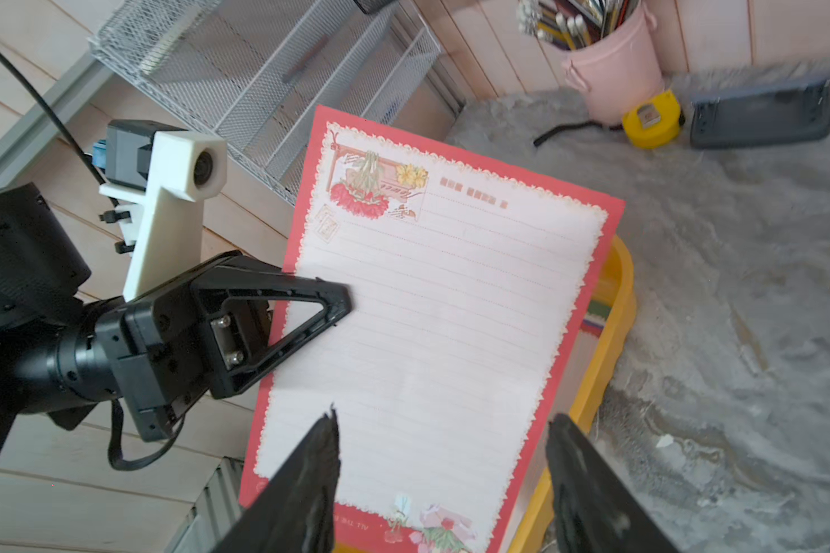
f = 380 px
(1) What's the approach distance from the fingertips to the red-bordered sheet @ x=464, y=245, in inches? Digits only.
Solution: 4.2
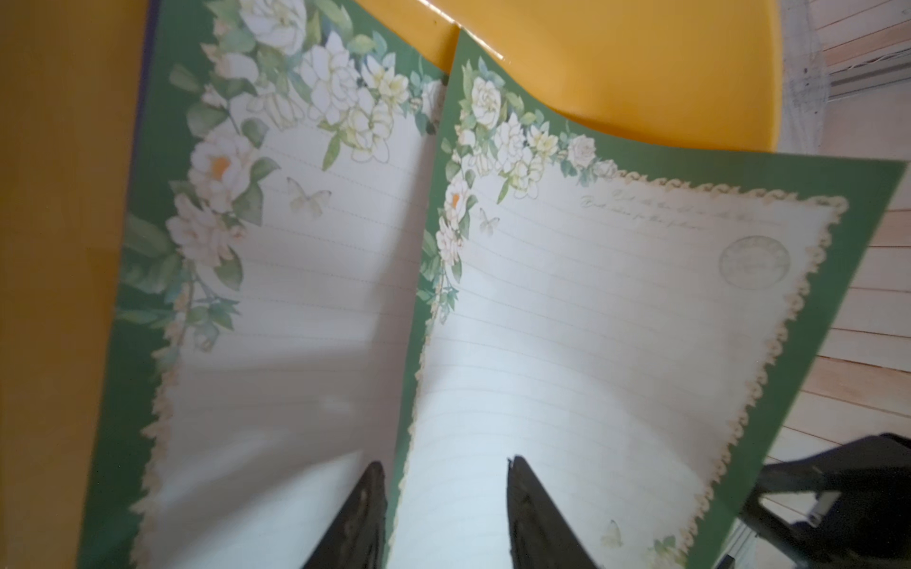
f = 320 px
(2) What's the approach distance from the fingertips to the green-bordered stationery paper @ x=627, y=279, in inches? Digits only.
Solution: 2.3
